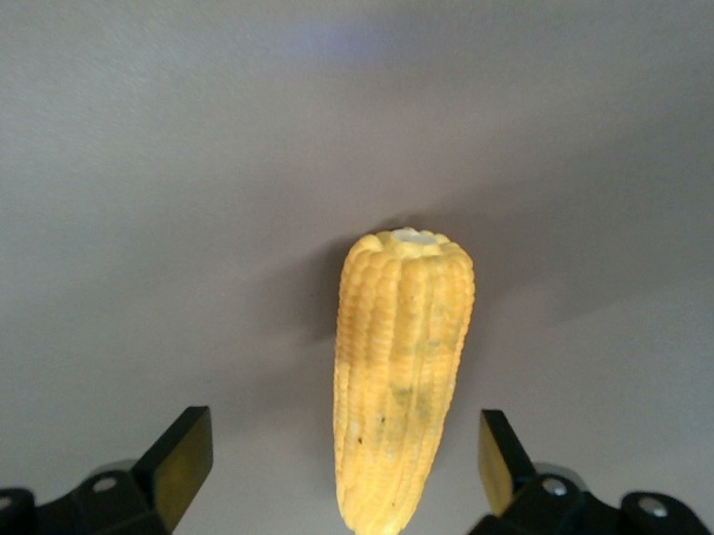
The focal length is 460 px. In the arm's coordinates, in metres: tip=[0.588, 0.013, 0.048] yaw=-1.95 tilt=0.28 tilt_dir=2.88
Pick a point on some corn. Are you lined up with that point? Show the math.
Corn: at (406, 281)
Where the gripper would land: (350, 391)
Offset right in the picture ≈ 0.021 m
Offset up in the picture ≈ 0.049 m
Picture right, in the arm's axes = (cos(yaw), sin(yaw)) = (cos(-1.95), sin(-1.95)) = (-0.370, -0.929)
Picture up, in the arm's axes = (-sin(yaw), cos(yaw)) = (0.929, -0.370)
Move = offset right × picture right + offset up × picture up = 0.021 × (-0.370, -0.929) + 0.049 × (0.929, -0.370) = (0.038, -0.038) m
Target = tip + move = (0.588, 0.013) + (0.038, -0.038) = (0.626, -0.025) m
Distance to move = √(0.038² + (-0.038)²) = 0.054 m
Lined up (within 0.02 m)? 0.054 ≥ 0.02, so no
